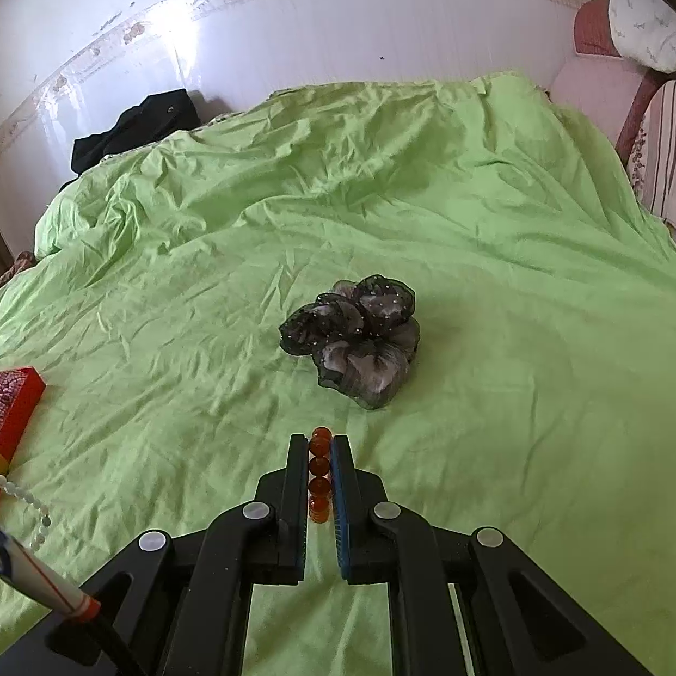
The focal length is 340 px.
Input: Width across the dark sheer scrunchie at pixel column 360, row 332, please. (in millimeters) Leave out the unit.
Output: 86
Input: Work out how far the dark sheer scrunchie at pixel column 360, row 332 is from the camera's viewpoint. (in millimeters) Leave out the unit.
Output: 210
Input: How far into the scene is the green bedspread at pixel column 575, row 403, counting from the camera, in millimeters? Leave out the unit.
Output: 168
